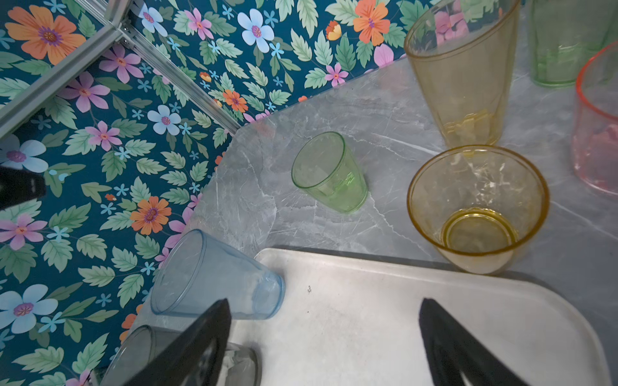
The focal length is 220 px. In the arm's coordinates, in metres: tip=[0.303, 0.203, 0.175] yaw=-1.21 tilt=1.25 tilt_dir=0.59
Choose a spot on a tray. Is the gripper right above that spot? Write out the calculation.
Tray: pixel (342, 335)
Spot straight below the gripper: (423, 348)
Error right in the image ≈ -0.083 m
Error up in the image ≈ 0.016 m
Image right, in the arm's axes = (cos(yaw), sin(yaw)) = (cos(-1.21), sin(-1.21)) = (0.353, -0.936)
Image up, in the arm's axes = (-sin(yaw), cos(yaw)) = (0.936, 0.353)
Move = error right * image right + error up * image up = -0.083 * (0.353, -0.936) + 0.016 * (0.936, 0.353) = (-0.014, 0.083) m
New position = tip + move = (0.303, 0.203) + (-0.014, 0.083) = (0.289, 0.286) m
Length of the move = sqrt((-0.014)^2 + 0.083^2) = 0.084 m
Lined up (within 0.02 m)? 0.084 >= 0.02, so no
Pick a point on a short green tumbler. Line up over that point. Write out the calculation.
Short green tumbler: pixel (329, 187)
Spot straight below the gripper: (423, 348)
Error right in the image ≈ -0.044 m
Error up in the image ≈ 0.146 m
Image right, in the arm's axes = (cos(yaw), sin(yaw)) = (cos(-1.21), sin(-1.21)) = (0.353, -0.936)
Image up, in the arm's axes = (-sin(yaw), cos(yaw)) = (0.936, 0.353)
Move = error right * image right + error up * image up = -0.044 * (0.353, -0.936) + 0.146 * (0.936, 0.353) = (0.121, 0.093) m
New position = tip + move = (0.303, 0.203) + (0.121, 0.093) = (0.424, 0.296) m
Length of the move = sqrt(0.121^2 + 0.093^2) = 0.153 m
Lined up before moving (within 0.02 m)? 0.153 >= 0.02, so no
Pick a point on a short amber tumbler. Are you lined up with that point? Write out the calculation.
Short amber tumbler: pixel (492, 177)
Spot straight below the gripper: (423, 348)
Error right in the image ≈ 0.102 m
Error up in the image ≈ 0.096 m
Image right, in the arm's axes = (cos(yaw), sin(yaw)) = (cos(-1.21), sin(-1.21)) = (0.353, -0.936)
Image up, in the arm's axes = (-sin(yaw), cos(yaw)) = (0.936, 0.353)
Move = error right * image right + error up * image up = 0.102 * (0.353, -0.936) + 0.096 * (0.936, 0.353) = (0.126, -0.062) m
New position = tip + move = (0.303, 0.203) + (0.126, -0.062) = (0.429, 0.141) m
Length of the move = sqrt(0.126^2 + (-0.062)^2) = 0.140 m
Lined up (within 0.02 m)? 0.140 >= 0.02, so no
